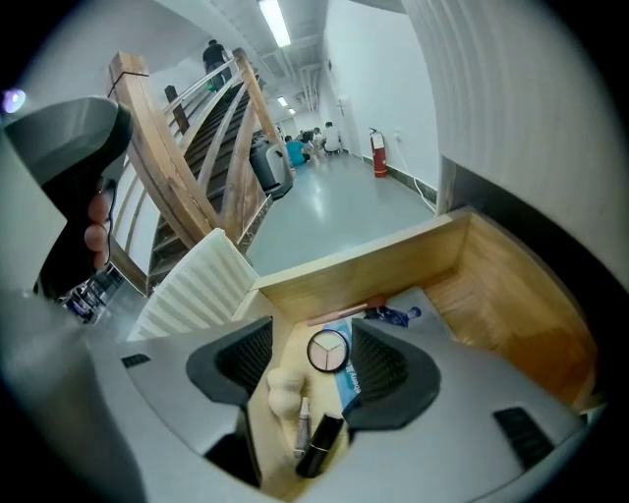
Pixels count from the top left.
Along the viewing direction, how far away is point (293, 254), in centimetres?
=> approximately 93.5 cm
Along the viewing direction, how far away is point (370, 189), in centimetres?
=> approximately 130.8 cm
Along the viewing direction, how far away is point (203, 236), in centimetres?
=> approximately 58.6 cm
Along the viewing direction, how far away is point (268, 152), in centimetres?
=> approximately 157.0 cm
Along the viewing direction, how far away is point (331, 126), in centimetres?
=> approximately 351.3 cm
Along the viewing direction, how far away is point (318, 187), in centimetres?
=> approximately 180.4 cm
